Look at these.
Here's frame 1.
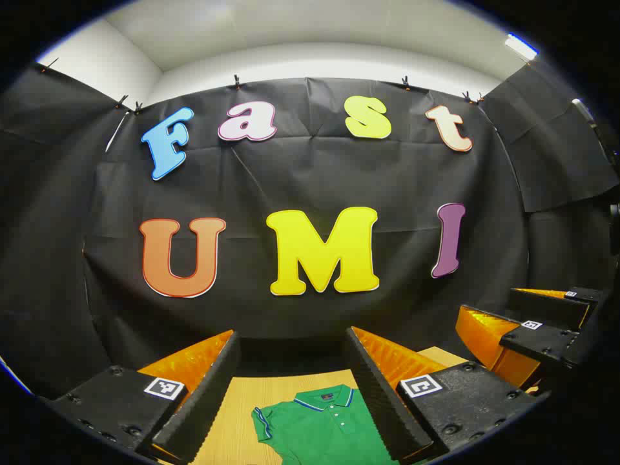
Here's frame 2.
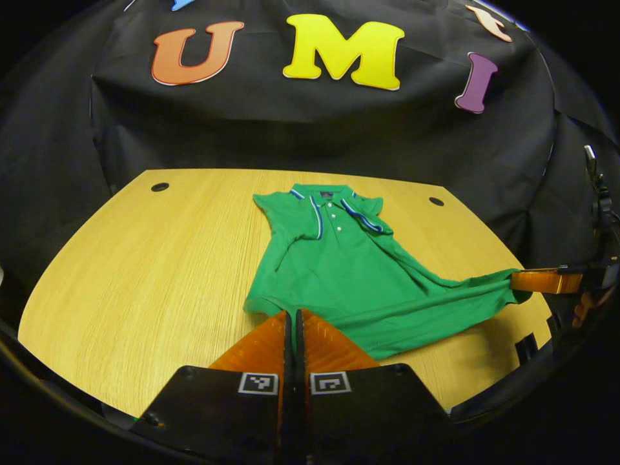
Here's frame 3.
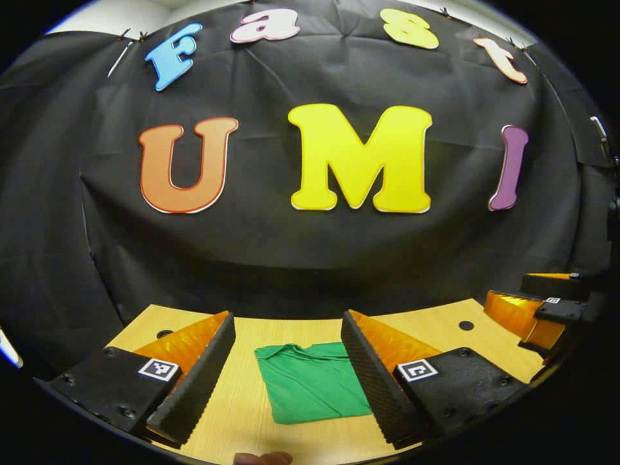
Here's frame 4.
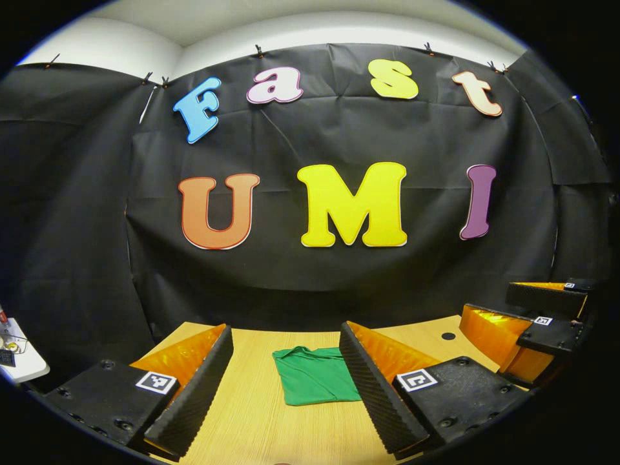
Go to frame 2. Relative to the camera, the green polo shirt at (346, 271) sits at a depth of 312 mm.
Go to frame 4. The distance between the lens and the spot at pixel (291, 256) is 601 mm.
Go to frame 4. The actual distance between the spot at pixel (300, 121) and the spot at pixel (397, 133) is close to 296 mm.
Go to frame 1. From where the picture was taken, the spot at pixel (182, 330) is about 469 mm away.
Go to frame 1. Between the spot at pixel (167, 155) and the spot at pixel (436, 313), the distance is 1109 mm.
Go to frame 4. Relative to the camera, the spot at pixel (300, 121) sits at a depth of 544 mm.
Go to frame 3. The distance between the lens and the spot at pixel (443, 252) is 436 mm.
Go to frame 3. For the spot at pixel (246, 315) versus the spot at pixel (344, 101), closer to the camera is the spot at pixel (344, 101).
